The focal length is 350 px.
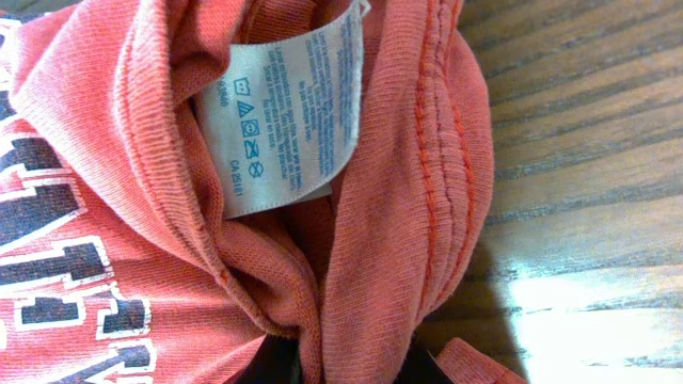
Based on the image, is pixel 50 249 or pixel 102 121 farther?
pixel 50 249

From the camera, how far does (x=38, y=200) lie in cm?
9.2

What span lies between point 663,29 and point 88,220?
14.8cm

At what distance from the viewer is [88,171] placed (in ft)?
0.254

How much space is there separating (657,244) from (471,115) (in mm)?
59

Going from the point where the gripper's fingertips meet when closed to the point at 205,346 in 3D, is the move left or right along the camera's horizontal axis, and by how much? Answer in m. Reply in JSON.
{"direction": "left", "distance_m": 0.041}

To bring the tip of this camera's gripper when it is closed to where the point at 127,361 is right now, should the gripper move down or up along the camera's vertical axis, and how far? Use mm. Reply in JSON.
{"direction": "down", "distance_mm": 20}

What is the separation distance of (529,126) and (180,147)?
0.083 metres

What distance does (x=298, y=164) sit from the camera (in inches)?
3.14

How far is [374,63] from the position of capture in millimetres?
73

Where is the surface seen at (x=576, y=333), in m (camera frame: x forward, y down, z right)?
(0.096, 0.040, 0.065)

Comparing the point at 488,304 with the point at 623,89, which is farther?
the point at 488,304

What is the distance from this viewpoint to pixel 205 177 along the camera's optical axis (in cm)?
7.7

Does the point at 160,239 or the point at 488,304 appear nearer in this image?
the point at 160,239

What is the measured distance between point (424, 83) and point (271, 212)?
49 millimetres

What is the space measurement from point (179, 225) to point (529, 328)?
98 mm

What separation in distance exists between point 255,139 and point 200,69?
0.019 meters

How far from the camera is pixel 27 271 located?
98mm

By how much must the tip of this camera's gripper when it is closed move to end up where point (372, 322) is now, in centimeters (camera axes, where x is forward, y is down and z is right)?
(-2.6, -0.8, 0.7)

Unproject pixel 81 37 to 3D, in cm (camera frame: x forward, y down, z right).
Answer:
(7.4, -3.4, -5.7)

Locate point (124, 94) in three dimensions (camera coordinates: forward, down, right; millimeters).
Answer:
(68, -20, -44)

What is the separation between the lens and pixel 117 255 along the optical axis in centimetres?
9.6

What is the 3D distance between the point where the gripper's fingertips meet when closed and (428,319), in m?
0.030

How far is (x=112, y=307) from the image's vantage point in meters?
0.102

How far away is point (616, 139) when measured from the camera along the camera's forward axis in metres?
0.083
